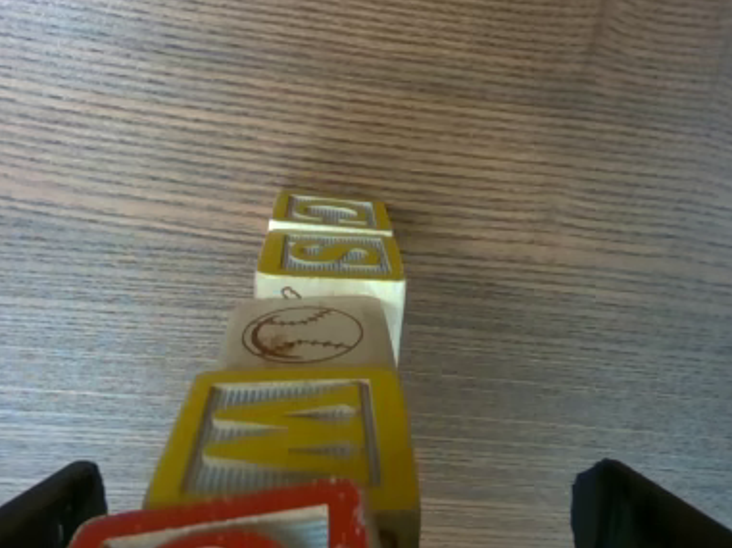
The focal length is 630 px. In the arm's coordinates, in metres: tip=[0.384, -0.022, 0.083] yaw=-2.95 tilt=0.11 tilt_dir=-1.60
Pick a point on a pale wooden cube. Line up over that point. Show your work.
Pale wooden cube: at (308, 212)
Going straight down, the gripper lands at: (340, 276)
Gap right in the picture ≈ -0.008 m
Gap up in the picture ≈ 0.024 m
Picture right, in the arm's axes = (cos(yaw), sin(yaw)) = (cos(-2.95), sin(-2.95)) = (-0.982, -0.190)
Picture up, in the arm's axes = (-sin(yaw), cos(yaw)) = (0.190, -0.982)
Move = gap right × picture right + gap up × picture up = -0.008 × (-0.982, -0.190) + 0.024 × (0.190, -0.982) = (0.012, -0.022) m
Goal = tip + move = (0.384, -0.022) + (0.012, -0.022) = (0.396, -0.044) m
Distance to move = √(0.012² + (-0.022)²) = 0.025 m
Lined up before moving (within 0.02 m)? 0.025 ≥ 0.02, so no
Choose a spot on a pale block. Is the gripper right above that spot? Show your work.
Pale block: at (317, 264)
Going straight down, the gripper lands at: (340, 276)
Gap right in the picture ≈ -0.005 m
Gap up in the picture ≈ 0.022 m
Picture right, in the arm's axes = (cos(yaw), sin(yaw)) = (cos(-2.95), sin(-2.95)) = (-0.982, -0.190)
Picture up, in the arm's axes = (-sin(yaw), cos(yaw)) = (0.190, -0.982)
Move = gap right × picture right + gap up × picture up = -0.005 × (-0.982, -0.190) + 0.022 × (0.190, -0.982) = (0.009, -0.021) m
Goal = tip + move = (0.384, -0.022) + (0.009, -0.021) = (0.393, -0.043) m
Distance to move = √(0.009² + (-0.021)²) = 0.023 m
Lined up (within 0.02 m)? 0.023 ≥ 0.02, so no
